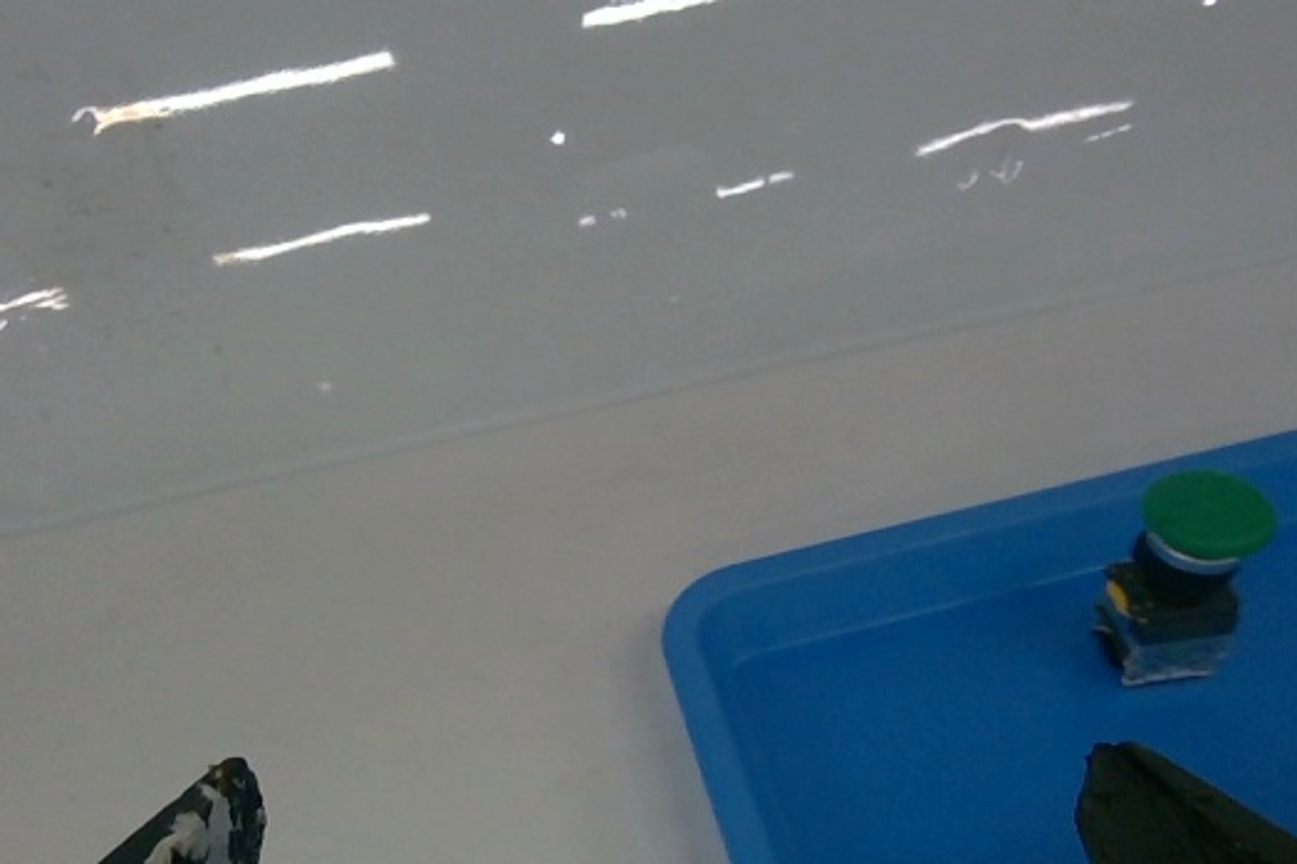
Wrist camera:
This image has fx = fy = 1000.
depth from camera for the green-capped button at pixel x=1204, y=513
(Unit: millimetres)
309 mm.
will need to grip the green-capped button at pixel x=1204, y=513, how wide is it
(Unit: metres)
It's about 0.04 m across.
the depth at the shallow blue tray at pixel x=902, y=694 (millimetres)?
About 366 mm.
